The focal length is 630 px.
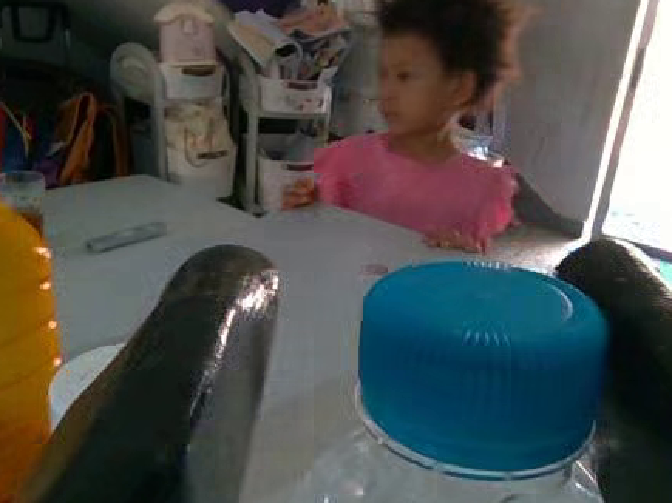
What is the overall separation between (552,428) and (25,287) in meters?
0.193

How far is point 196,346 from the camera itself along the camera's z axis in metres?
0.070

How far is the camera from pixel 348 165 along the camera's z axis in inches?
44.23

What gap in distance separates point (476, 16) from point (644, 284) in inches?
36.21

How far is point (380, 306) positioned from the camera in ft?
0.256

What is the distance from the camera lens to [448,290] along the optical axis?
81 mm

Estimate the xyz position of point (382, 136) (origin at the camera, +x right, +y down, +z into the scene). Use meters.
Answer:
(0.083, -0.206, 1.112)

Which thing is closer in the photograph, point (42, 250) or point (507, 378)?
point (507, 378)

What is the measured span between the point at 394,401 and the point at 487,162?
105.7 cm

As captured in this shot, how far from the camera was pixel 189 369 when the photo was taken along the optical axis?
2.63 inches

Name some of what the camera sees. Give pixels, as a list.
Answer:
- water bottle (479,448)

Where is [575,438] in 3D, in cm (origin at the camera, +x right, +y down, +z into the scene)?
(2.9, 2.3, 7.5)

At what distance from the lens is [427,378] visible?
72mm

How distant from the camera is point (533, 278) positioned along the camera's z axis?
3.33 inches

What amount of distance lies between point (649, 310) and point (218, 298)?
5.4 centimetres

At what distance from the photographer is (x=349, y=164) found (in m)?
1.123

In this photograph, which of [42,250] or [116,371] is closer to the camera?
[116,371]

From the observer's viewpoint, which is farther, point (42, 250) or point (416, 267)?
point (42, 250)
